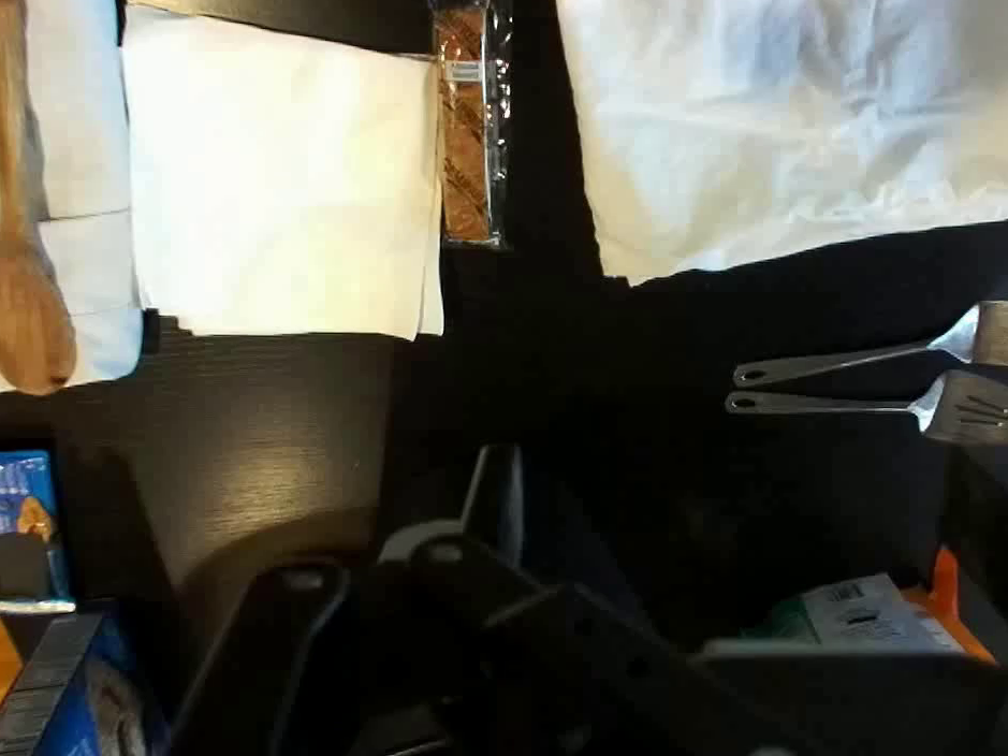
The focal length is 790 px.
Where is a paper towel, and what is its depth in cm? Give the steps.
Pixel: (281, 175)
Opposite edges: (131, 173), (439, 173)
Size in the image = 439 - 131 = 308 px
Actual size ~ 16.9 cm
Depth = focal length * actual size / size in the image = 790 * 16.9 / 308 = 43.3 cm
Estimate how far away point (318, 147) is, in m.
0.45
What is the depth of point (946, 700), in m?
0.09
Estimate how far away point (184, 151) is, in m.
0.44
